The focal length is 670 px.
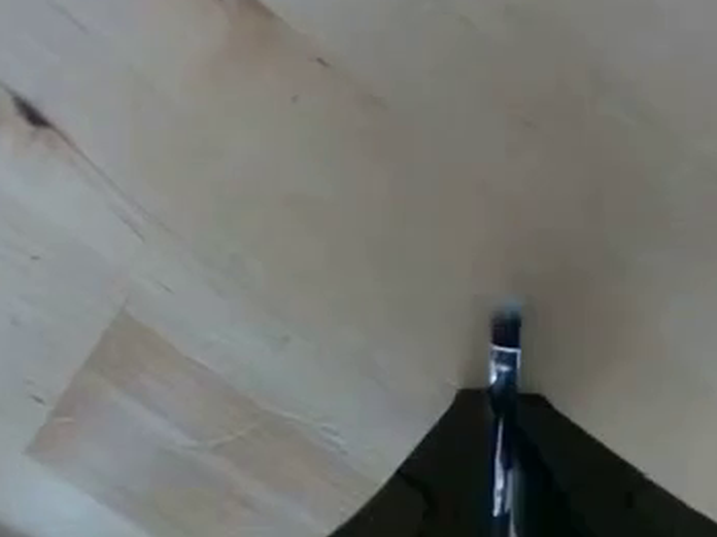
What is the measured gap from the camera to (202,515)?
10.6cm

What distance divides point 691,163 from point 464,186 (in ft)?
0.086

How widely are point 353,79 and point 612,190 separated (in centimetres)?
3.2

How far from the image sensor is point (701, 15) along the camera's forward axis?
68 millimetres

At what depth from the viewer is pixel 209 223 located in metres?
0.086

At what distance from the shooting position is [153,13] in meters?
0.078

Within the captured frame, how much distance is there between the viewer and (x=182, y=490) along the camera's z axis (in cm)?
10.3

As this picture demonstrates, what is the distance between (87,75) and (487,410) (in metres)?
0.064

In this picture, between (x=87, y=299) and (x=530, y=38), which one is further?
(x=87, y=299)

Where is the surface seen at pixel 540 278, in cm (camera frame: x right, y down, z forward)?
(2.3, 0.1, 8.2)

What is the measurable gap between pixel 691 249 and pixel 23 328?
8.8cm

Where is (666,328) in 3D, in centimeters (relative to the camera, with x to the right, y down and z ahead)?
(4.0, 0.8, 8.2)

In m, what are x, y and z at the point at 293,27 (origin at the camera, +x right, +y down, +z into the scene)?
(-0.007, -0.026, 0.076)

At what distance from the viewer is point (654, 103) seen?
0.238 feet

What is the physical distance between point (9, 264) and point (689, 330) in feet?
0.290

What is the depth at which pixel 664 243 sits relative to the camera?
0.256 feet

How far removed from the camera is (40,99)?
0.085m

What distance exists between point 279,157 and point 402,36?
0.065 ft

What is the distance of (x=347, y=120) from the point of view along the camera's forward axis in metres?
0.078

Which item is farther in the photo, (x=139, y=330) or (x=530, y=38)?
(x=139, y=330)
